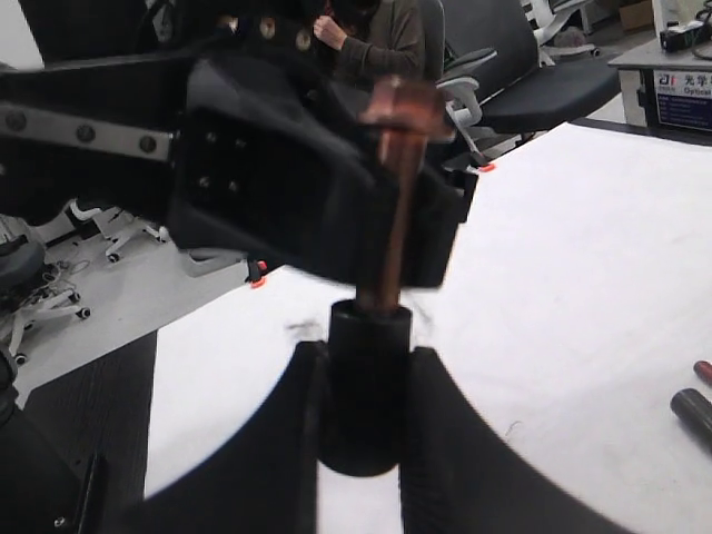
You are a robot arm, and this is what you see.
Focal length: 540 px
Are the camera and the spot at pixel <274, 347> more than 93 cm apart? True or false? False.
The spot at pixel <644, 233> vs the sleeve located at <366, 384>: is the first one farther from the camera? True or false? True.
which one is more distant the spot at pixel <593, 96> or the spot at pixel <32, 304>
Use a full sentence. Of the spot at pixel <593, 96> and the spot at pixel <32, 304>, the one farther from the camera is the spot at pixel <32, 304>.
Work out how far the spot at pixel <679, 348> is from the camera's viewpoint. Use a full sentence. Looking through the camera, the spot at pixel <679, 348> is about 34.9 cm away.
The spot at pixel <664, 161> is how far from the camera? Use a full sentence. By my estimate, the spot at pixel <664, 161> is 56.6 cm from the camera.
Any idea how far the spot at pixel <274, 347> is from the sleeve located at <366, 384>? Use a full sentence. The 3D distance between the spot at pixel <274, 347> and the sleeve located at <366, 384> comes to 44.4 cm.
